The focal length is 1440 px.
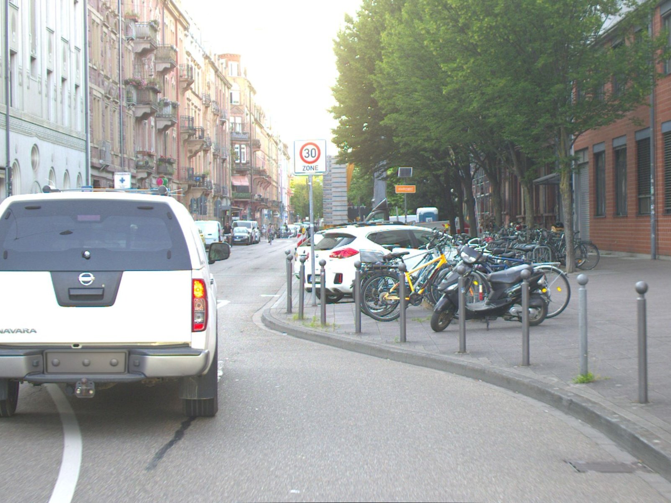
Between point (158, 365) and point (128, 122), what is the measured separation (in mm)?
63417

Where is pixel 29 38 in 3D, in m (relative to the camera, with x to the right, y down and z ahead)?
(-10.55, -7.31, 49.74)

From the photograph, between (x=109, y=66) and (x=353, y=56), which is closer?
(x=353, y=56)

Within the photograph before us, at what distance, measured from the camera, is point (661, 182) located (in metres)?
41.9

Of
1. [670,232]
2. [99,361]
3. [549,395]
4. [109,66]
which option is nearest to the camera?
[99,361]

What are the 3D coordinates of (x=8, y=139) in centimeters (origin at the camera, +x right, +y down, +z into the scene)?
(-1055, -359, 4646)

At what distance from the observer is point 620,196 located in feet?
157

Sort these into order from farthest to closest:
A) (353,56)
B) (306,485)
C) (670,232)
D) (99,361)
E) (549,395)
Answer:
(353,56) > (670,232) > (549,395) > (99,361) > (306,485)

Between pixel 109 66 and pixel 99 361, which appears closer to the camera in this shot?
pixel 99 361

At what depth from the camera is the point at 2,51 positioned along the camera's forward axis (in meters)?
46.8

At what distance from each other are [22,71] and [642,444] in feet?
135

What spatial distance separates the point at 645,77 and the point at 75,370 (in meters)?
26.2

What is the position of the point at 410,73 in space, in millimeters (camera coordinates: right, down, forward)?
(2245, -5280, 42779)

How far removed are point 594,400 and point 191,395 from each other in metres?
3.38

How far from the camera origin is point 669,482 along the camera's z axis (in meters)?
8.86

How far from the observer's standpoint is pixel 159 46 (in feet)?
257

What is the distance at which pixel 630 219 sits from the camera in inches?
1820

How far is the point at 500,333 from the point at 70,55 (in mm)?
41877

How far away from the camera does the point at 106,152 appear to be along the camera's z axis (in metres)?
63.8

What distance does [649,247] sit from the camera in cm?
4328

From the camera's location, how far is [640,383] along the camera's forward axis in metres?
12.6

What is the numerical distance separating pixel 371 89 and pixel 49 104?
13310 millimetres

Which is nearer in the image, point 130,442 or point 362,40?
point 130,442
